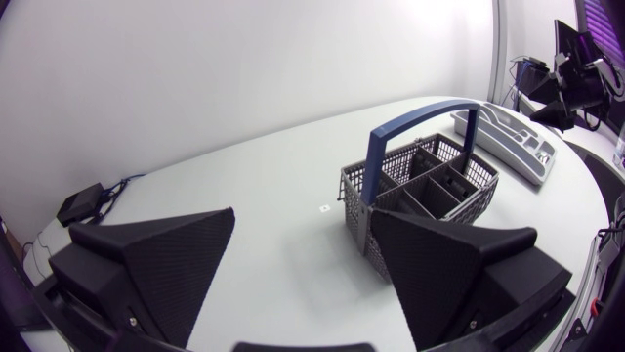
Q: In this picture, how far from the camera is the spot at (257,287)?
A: 0.290 m.
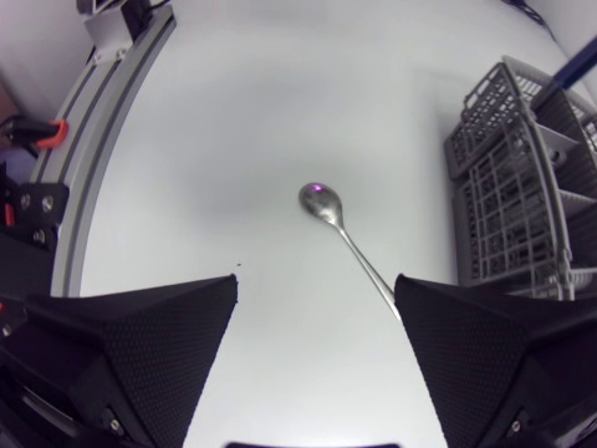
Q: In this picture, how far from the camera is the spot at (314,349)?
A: 0.191 m.
